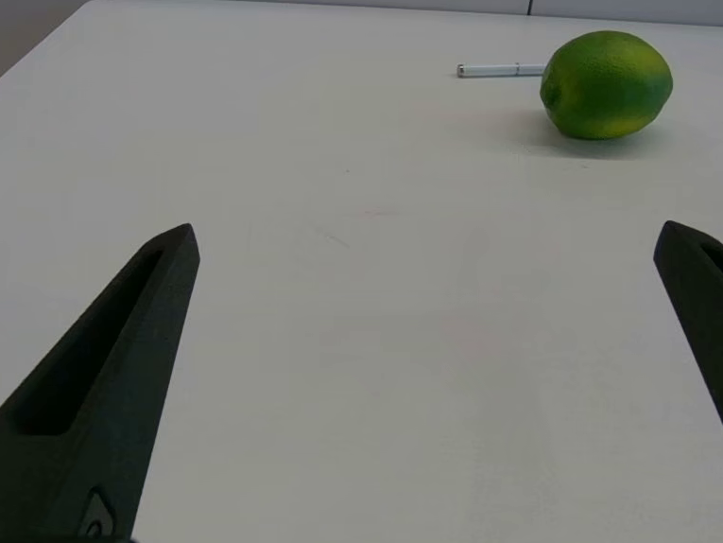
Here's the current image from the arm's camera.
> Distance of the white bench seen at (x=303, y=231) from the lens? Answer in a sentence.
It's 322 millimetres away.
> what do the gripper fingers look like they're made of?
They look like dark plastic or rubber.
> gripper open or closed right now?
The gripper is open.
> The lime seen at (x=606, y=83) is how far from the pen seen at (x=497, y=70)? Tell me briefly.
Around 130 millimetres, point to point.
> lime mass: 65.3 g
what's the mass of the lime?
65.3 g
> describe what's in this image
A green lime and a thin white pen-like object sit toward the back right of a white tabletop, with two dark gripper fingers in the foreground.
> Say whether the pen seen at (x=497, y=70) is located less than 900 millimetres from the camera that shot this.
yes
